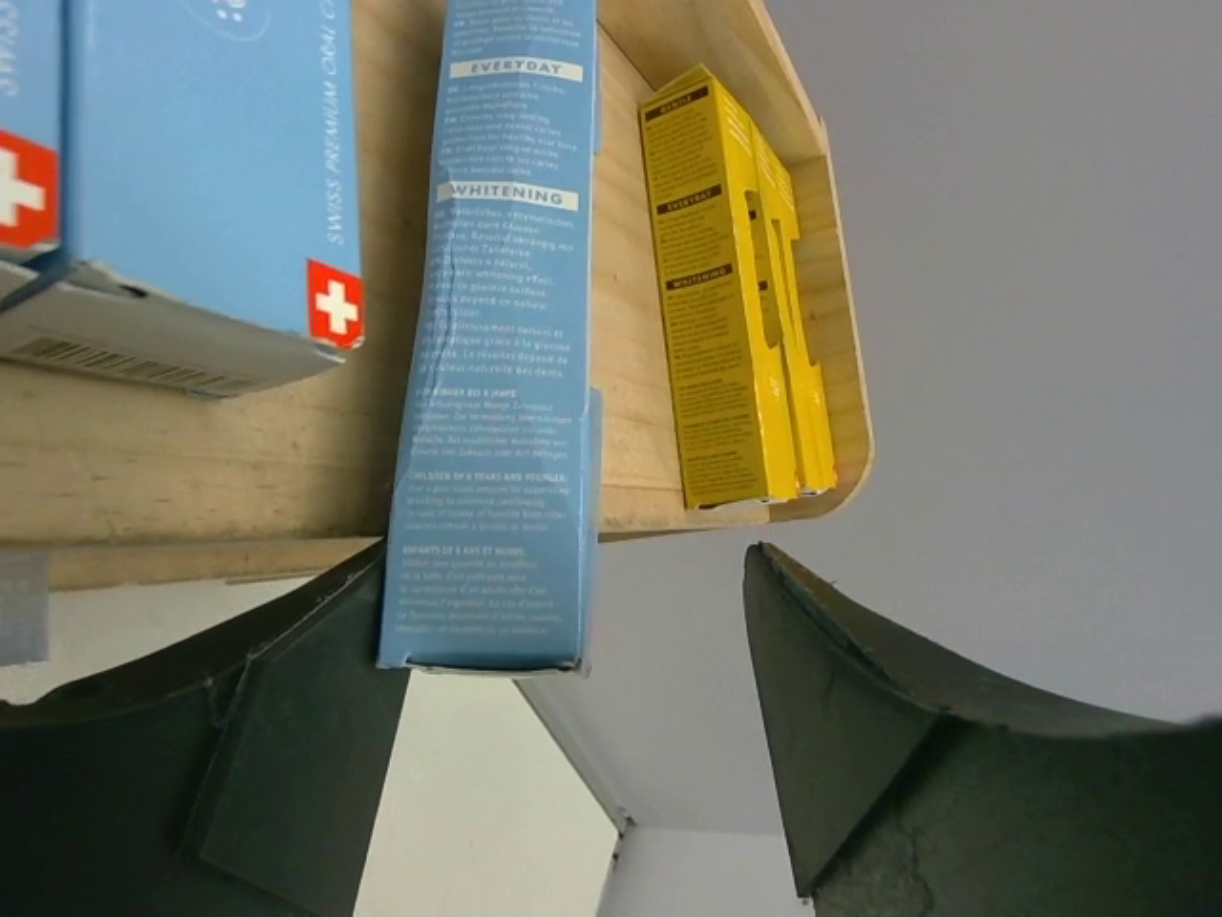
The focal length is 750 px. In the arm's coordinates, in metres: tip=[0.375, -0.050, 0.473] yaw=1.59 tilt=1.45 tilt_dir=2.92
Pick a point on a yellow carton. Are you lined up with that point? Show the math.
Yellow carton: at (722, 342)
Spot straight below the gripper: (29, 632)
Offset right in the image ≈ 0.097 m
Offset up in the image ≈ 0.106 m
Image right, in the arm's axes = (cos(yaw), sin(yaw)) = (cos(1.59), sin(1.59)) = (-0.019, 1.000)
Image up, in the arm's axes = (-sin(yaw), cos(yaw)) = (-1.000, -0.019)
Move = offset right × image right + offset up × image up = 0.097 × (-0.019, 1.000) + 0.106 × (-1.000, -0.019) = (-0.108, 0.095) m
Target = tip + move = (0.375, -0.050) + (-0.108, 0.095) = (0.267, 0.045) m
Length of the move = √((-0.108)² + 0.095²) = 0.144 m
Lined up (within 0.02 m)? 0.144 ≥ 0.02, so no
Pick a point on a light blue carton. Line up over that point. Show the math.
Light blue carton: at (493, 514)
Spot straight below the gripper: (29, 632)
Offset right in the image ≈ -0.028 m (measured parallel to the ground, though from here the point appears right of the landing spot)
Offset up in the image ≈ 0.000 m
Image right, in the arm's axes = (cos(yaw), sin(yaw)) = (cos(1.59), sin(1.59)) = (-0.019, 1.000)
Image up, in the arm's axes = (-sin(yaw), cos(yaw)) = (-1.000, -0.019)
Move = offset right × image right + offset up × image up = -0.028 × (-0.019, 1.000) + 0.000 × (-1.000, -0.019) = (0.001, -0.028) m
Target = tip + move = (0.375, -0.050) + (0.001, -0.028) = (0.376, -0.078) m
Length of the move = √(0.001² + (-0.028)²) = 0.028 m
Lined up already (within 0.02 m)? 0.028 ≥ 0.02, so no
